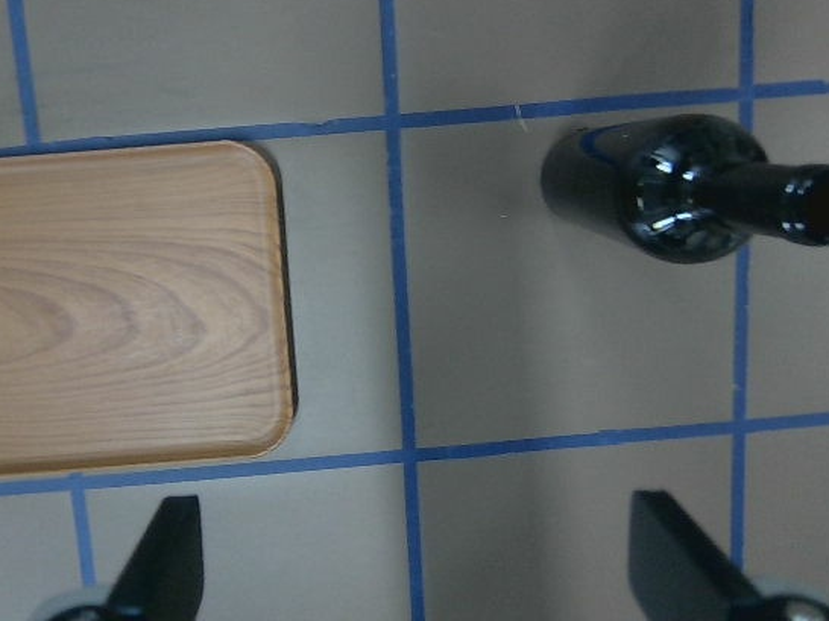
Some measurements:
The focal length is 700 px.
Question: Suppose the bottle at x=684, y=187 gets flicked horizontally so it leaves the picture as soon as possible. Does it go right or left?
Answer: Right

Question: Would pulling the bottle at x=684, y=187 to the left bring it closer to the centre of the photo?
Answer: Yes

